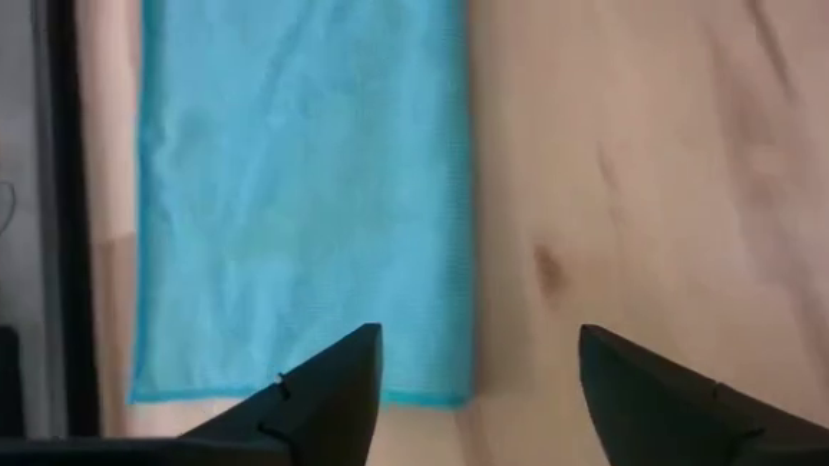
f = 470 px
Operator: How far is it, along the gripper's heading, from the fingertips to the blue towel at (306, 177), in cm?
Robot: approximately 12.2 centimeters
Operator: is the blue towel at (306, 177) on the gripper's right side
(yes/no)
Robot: no
